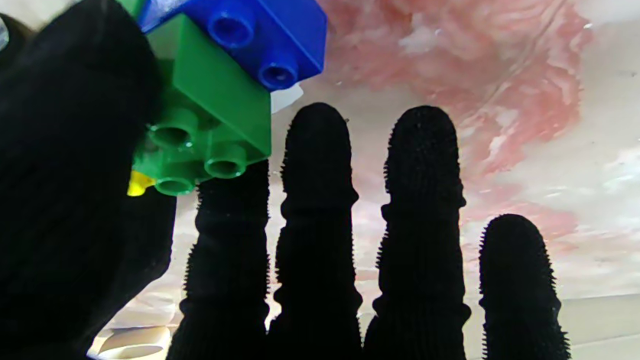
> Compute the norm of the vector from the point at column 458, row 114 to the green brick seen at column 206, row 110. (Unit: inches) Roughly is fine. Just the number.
4
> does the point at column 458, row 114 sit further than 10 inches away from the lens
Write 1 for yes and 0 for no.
0
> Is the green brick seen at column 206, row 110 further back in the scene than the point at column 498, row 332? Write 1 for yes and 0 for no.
0
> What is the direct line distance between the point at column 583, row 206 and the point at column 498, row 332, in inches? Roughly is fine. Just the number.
5
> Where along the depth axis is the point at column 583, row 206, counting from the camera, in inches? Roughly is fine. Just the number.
9
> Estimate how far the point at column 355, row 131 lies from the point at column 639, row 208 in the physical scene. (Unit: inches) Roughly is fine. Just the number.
6
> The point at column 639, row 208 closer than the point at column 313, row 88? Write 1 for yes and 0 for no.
0
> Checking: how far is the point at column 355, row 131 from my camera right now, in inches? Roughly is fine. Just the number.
6
